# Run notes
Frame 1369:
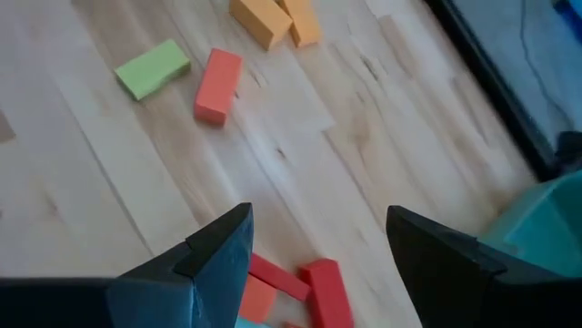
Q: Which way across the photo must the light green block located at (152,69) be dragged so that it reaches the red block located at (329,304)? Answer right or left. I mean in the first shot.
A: right
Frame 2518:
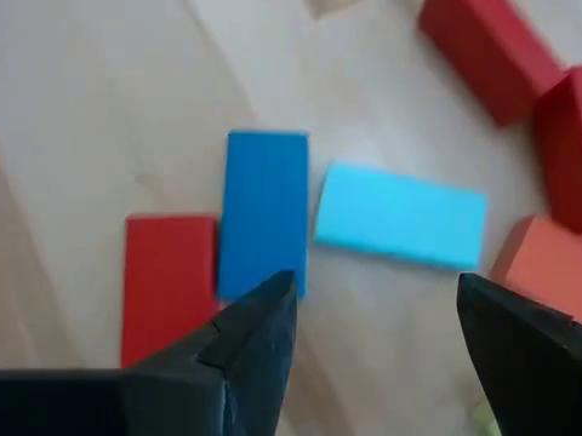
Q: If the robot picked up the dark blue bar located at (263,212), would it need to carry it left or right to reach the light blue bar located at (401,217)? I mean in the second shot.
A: right
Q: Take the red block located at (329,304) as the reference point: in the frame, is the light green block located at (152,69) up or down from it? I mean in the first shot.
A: up
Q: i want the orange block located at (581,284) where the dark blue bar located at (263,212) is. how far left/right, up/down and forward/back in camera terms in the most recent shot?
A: 11.4cm left, 2.6cm up, 0.5cm back
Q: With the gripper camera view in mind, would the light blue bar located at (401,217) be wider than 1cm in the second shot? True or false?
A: true
